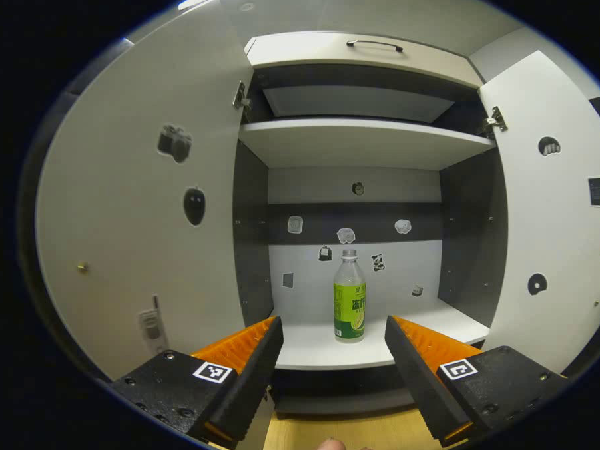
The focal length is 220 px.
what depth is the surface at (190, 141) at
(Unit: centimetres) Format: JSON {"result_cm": 17.4}
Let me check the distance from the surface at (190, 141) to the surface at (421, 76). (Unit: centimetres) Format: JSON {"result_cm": 43.6}
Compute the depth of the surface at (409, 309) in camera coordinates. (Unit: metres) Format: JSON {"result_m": 0.472}
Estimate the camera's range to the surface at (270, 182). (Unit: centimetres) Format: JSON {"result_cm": 54.2}
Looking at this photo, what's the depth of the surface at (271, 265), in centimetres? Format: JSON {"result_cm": 53.6}
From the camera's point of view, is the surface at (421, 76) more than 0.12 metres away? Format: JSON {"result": true}
